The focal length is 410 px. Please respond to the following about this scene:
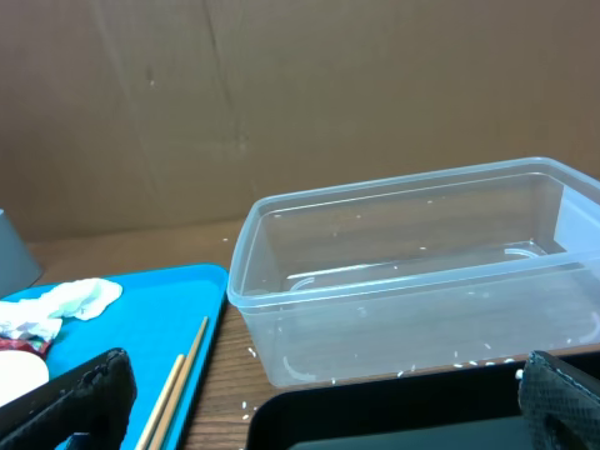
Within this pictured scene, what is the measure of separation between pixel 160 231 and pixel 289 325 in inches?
17.22

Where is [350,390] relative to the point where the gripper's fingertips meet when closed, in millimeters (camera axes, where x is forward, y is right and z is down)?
(167, 27, 73)

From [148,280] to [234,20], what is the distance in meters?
0.348

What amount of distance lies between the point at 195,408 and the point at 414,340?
0.182 metres

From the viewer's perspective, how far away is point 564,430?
77 mm

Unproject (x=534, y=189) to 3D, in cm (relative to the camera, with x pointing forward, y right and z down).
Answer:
(40.6, 24.5, -3.7)

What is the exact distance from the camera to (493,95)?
53.6cm

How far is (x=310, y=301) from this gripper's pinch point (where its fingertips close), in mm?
182

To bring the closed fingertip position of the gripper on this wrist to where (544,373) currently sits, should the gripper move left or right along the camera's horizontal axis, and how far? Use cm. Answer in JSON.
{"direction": "right", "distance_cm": 4.6}

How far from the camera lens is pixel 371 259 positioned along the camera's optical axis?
0.458 m

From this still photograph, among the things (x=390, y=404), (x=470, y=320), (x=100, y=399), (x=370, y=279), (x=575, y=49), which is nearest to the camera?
(x=100, y=399)

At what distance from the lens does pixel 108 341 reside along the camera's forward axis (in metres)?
0.422

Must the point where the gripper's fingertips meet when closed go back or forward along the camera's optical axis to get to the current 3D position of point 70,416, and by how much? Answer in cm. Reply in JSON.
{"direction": "back", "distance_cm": 1.9}

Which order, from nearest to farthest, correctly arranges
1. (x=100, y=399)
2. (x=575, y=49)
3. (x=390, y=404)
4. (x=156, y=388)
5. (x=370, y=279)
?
1. (x=100, y=399)
2. (x=390, y=404)
3. (x=156, y=388)
4. (x=370, y=279)
5. (x=575, y=49)

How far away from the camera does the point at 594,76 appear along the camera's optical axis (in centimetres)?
51.1

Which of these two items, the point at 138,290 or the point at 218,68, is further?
the point at 218,68

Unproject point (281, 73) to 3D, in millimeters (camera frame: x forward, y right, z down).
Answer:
(551, -24, -206)

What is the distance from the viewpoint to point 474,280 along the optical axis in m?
0.262

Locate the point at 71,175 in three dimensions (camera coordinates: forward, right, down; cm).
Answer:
(66.0, -35.9, -7.8)

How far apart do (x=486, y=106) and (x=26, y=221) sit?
757mm

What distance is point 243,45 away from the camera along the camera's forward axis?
0.540 m

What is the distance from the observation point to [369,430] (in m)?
0.271

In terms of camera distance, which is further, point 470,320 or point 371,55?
point 371,55

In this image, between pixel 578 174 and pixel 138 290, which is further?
pixel 138 290

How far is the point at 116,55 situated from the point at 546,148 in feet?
2.021

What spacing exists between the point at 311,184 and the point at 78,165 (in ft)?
1.199

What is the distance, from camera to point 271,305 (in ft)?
0.909
